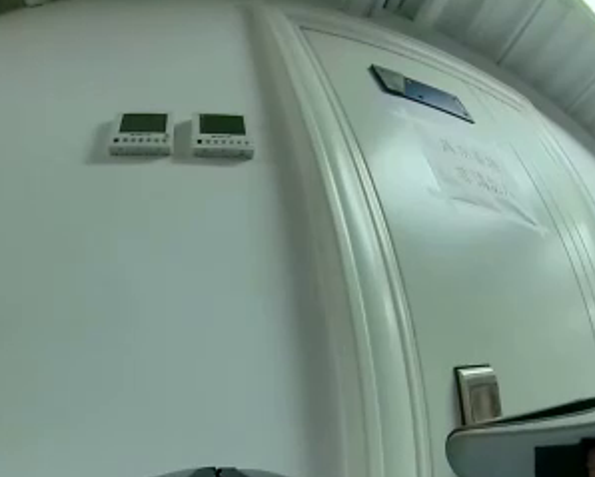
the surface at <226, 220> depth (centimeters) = 36.2
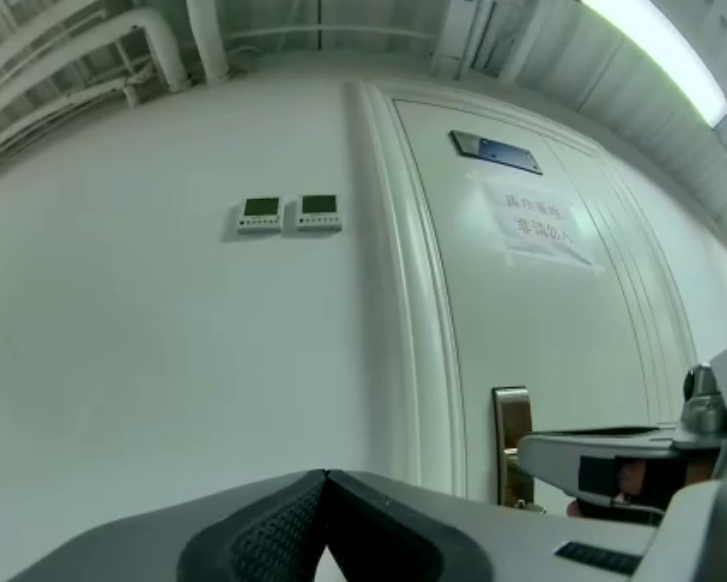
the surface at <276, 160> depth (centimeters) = 58.7
